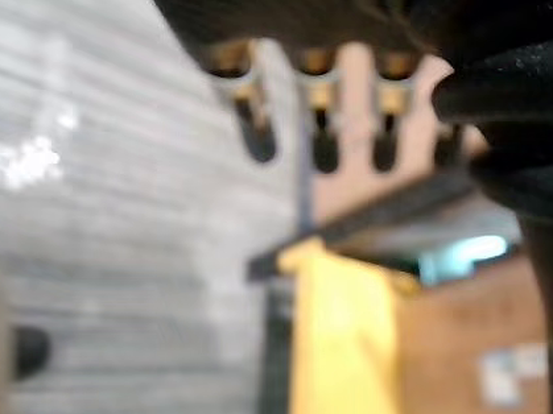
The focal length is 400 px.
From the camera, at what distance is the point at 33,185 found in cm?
60.2

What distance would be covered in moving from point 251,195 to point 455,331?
17.93 inches

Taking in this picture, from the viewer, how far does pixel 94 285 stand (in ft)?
1.947

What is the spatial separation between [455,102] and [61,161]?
65.4 centimetres

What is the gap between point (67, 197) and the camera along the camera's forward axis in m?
0.620

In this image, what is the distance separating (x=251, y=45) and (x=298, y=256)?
49.1cm

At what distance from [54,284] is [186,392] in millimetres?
235

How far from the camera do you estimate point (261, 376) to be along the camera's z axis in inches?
26.71

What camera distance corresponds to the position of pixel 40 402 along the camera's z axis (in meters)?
0.514

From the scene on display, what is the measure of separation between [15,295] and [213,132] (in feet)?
1.342

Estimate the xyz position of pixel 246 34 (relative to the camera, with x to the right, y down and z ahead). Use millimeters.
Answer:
(-6, -36, 92)

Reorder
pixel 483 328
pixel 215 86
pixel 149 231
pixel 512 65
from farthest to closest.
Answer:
pixel 149 231
pixel 483 328
pixel 215 86
pixel 512 65

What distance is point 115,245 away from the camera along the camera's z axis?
2.061 feet

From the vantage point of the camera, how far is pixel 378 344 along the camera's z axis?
550mm

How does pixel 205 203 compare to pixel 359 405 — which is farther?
pixel 205 203

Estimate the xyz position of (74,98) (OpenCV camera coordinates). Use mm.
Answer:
(-296, -159, 676)

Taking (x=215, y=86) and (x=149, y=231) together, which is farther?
(x=149, y=231)

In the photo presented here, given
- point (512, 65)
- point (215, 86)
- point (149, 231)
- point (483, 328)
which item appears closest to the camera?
point (512, 65)

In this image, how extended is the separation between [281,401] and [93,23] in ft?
2.308

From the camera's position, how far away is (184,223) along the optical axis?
69.7cm

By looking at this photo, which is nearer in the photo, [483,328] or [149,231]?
[483,328]

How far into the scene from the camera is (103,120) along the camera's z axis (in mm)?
687

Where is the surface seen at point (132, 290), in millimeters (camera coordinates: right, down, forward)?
(-207, 125, 617)
